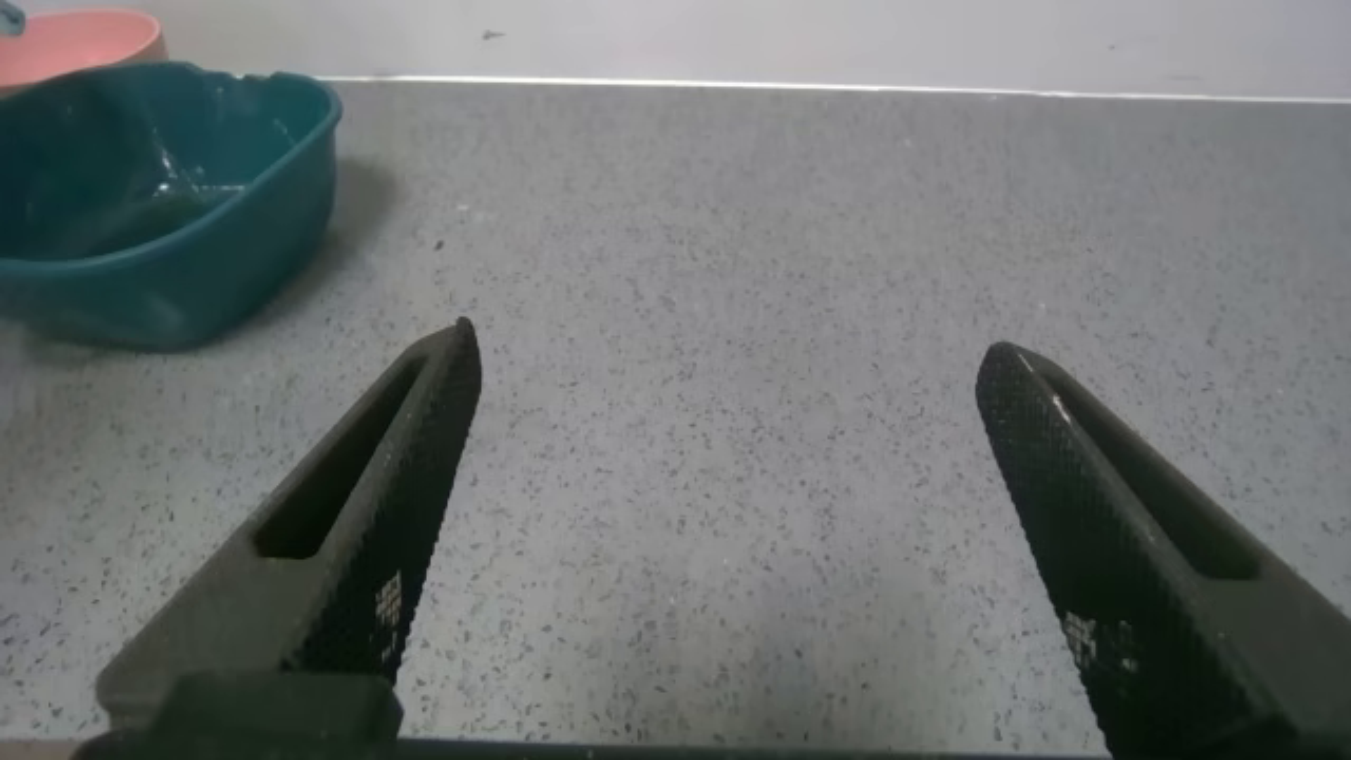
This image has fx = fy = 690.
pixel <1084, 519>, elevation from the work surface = 18.1 cm
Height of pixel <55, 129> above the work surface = 6.3 cm
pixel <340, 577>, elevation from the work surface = 19.1 cm
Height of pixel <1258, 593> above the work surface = 19.1 cm
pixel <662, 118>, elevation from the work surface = 0.0 cm
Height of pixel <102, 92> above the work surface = 7.3 cm
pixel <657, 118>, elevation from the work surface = 0.0 cm
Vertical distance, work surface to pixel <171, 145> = 3.8 cm
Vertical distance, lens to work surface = 25.9 cm
